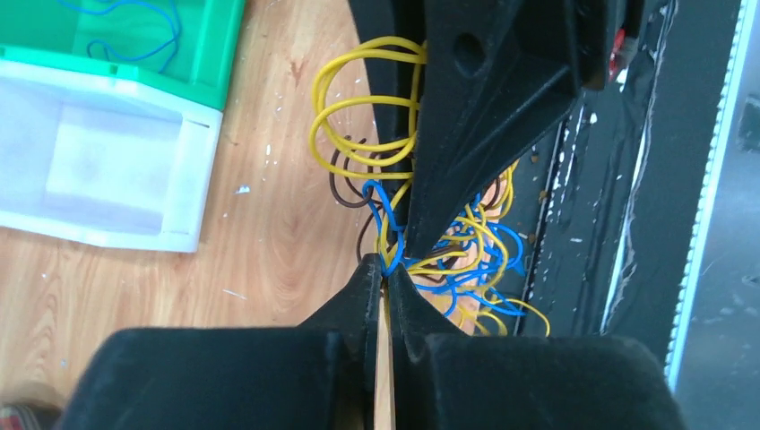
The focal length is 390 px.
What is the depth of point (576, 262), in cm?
32.5
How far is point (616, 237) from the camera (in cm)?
32.2
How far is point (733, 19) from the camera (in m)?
0.320
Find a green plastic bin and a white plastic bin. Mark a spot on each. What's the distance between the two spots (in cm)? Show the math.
Green plastic bin: at (48, 31), depth ≈ 33.6 cm
White plastic bin: at (109, 142), depth ≈ 35.6 cm
Difference across the image ≈ 10.1 cm
Depth difference = 35.6 − 33.6 = 2.0 cm
Straight-line distance = √(difference across the image² + depth difference²) = √(10.1² + 2.0²) = 10.3 cm
